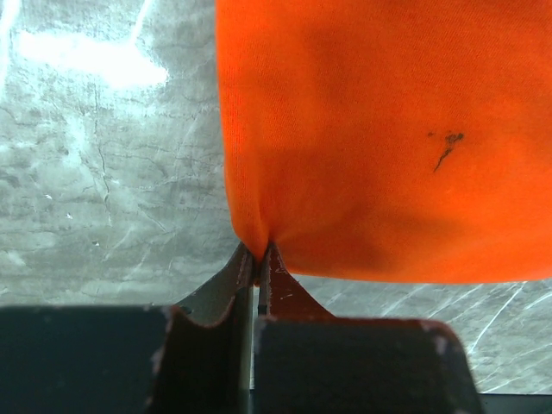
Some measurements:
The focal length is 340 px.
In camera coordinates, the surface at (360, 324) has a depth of 3.3 centimetres.
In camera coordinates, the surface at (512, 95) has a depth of 11.2 centimetres.
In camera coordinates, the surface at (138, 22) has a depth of 9.7 centimetres.
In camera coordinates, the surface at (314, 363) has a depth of 3.1 centimetres.
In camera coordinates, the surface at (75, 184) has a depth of 12.4 centimetres.
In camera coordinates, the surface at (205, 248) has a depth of 15.0 centimetres.
